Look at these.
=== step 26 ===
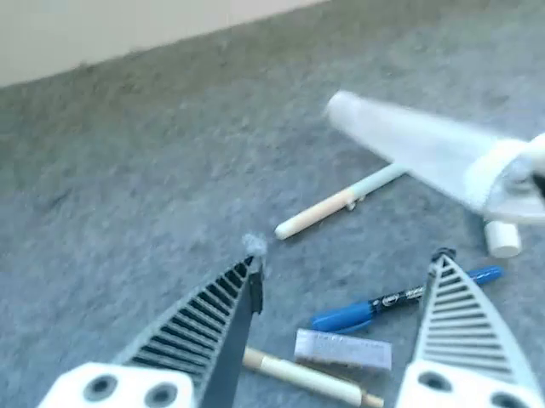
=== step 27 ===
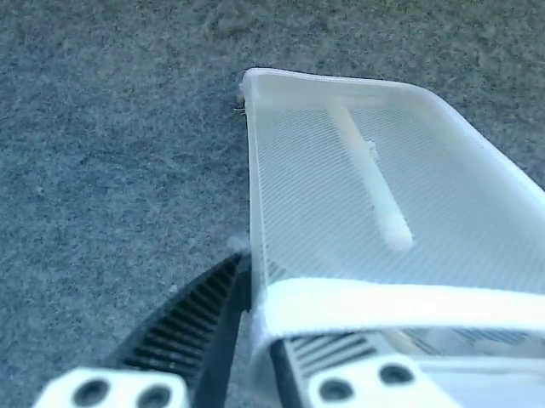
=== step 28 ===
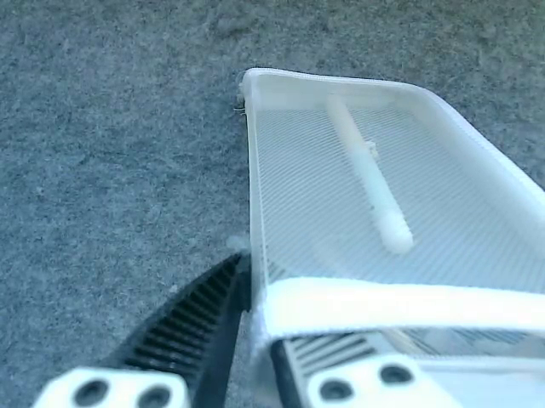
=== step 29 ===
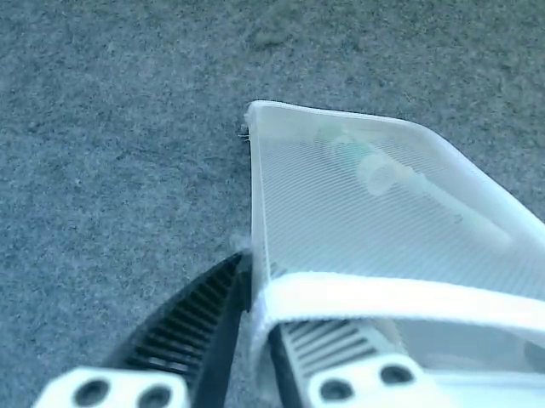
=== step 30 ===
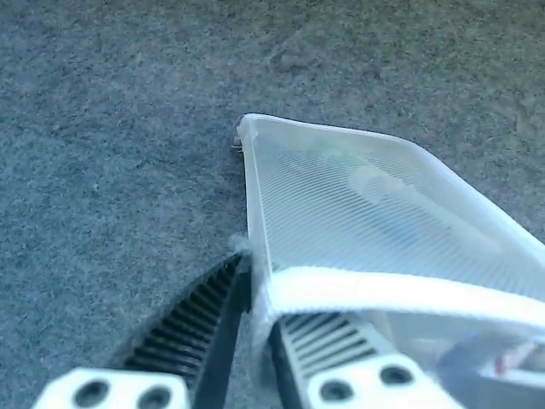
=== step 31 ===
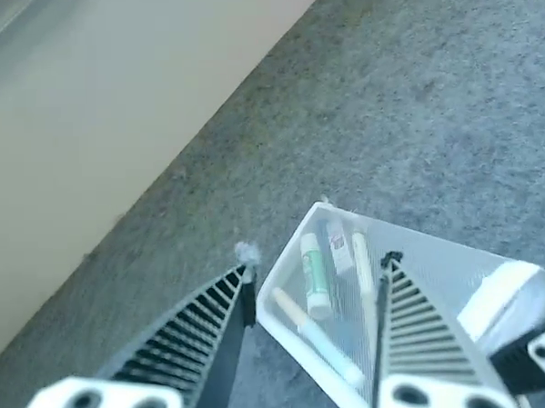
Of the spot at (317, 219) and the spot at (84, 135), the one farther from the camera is the spot at (84, 135).
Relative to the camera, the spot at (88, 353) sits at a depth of 45.8 cm.
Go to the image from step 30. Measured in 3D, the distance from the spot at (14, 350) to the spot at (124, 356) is 23.0 cm.
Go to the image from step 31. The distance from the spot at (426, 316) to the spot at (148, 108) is 47.3 cm.
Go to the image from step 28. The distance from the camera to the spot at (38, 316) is 25.0 cm.
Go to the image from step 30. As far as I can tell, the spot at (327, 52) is 32.2 cm from the camera.
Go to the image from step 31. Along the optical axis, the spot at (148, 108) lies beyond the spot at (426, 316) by 40.8 cm.
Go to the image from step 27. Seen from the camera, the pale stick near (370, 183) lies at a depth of 21.7 cm.
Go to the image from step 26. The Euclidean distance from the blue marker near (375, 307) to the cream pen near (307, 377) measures 6.6 cm.
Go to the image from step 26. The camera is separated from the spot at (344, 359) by 23.9 cm.
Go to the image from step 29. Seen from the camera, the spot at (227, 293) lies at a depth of 10.8 cm.
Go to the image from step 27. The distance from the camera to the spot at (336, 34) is 29.3 cm.
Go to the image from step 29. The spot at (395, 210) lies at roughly 22.1 cm from the camera.
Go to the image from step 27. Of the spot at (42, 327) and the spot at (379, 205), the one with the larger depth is the spot at (42, 327).
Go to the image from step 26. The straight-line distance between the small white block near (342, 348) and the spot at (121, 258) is 17.9 cm.
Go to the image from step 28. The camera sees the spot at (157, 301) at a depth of 25.0 cm.
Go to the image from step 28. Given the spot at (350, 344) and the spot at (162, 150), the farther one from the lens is the spot at (162, 150).
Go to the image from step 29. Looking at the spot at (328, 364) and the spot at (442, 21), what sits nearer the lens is the spot at (328, 364).
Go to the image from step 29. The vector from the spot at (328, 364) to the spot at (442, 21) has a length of 32.2 cm.
